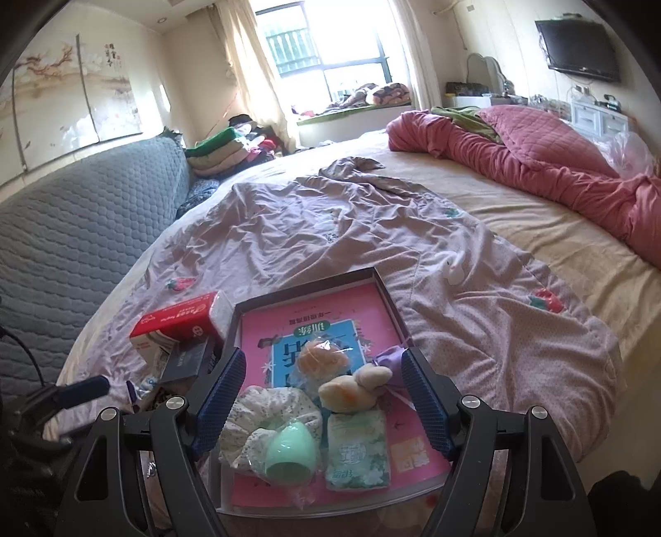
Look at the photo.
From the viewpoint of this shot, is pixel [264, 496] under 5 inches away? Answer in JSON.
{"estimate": false}

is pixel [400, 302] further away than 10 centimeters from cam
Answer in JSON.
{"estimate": true}

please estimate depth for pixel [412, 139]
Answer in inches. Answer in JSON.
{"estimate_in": 36.9}

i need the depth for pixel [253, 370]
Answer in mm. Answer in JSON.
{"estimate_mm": 314}

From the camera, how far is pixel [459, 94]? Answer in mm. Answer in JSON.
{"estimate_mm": 2104}

